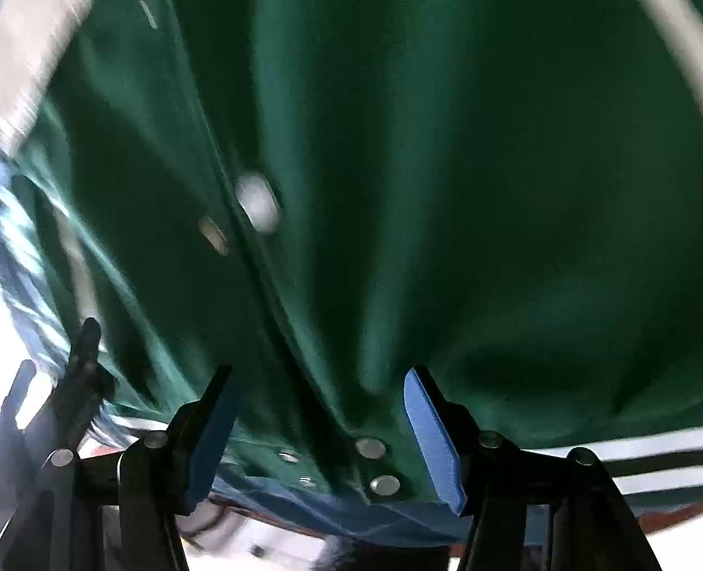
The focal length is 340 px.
In terms of distance to the camera, which is greater: the spot at pixel <382, 445> or the spot at pixel <84, 297>? the spot at pixel <84, 297>
distance from camera to the bottom snaps at pixel <371, 449>? roughly 14.1 cm
What's the camera's distance to the spot at pixel <308, 214>? roughly 10.0 cm
Please determine whether the spot at pixel <255, 374> is closer to the camera than the spot at pixel <541, 134>. Reply YES or NO. NO
The spot at pixel <607, 311> is less than 3 cm from camera, true? Reply YES or NO. NO
